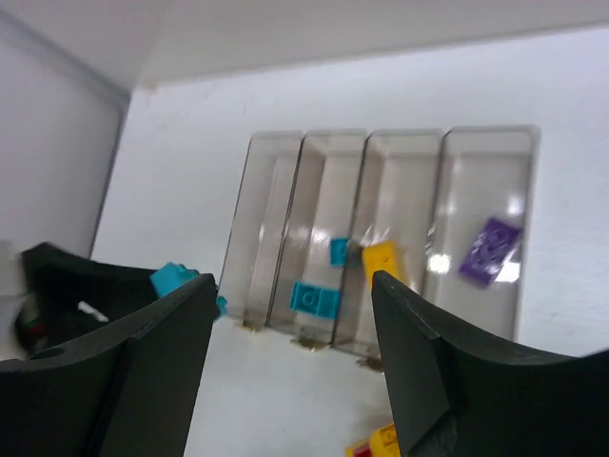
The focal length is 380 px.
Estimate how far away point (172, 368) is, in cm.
10.1
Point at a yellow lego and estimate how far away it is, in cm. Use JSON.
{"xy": [383, 256], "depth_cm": 38.3}
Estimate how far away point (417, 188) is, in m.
0.42
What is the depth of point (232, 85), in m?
0.59
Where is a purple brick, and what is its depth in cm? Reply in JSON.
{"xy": [498, 240], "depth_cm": 35.1}
